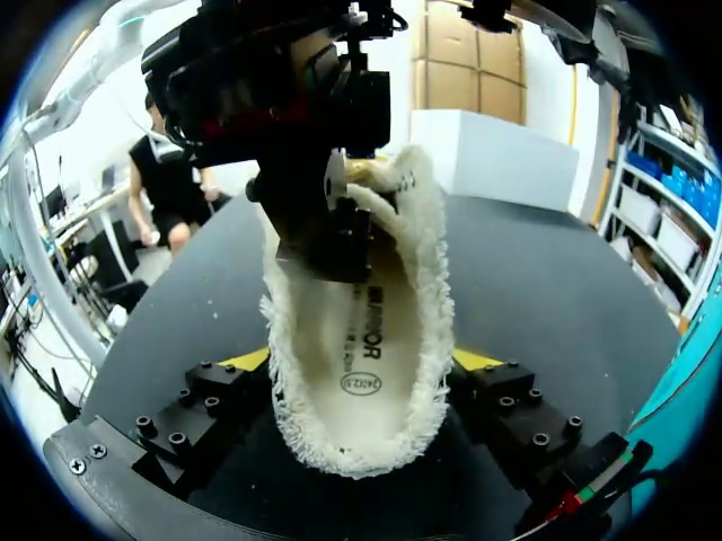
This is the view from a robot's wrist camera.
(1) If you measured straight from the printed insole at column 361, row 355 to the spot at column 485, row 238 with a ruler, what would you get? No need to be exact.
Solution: 21 centimetres.
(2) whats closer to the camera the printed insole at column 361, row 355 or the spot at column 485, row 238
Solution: The printed insole at column 361, row 355.
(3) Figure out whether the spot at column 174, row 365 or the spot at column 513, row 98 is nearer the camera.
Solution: The spot at column 174, row 365.
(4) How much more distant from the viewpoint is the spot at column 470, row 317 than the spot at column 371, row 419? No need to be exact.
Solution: 7 centimetres.
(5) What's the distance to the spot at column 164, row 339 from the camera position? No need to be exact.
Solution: 12 centimetres.
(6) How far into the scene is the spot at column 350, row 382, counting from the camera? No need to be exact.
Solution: 9 centimetres.
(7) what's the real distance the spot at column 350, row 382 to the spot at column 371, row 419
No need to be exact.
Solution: 2 centimetres.
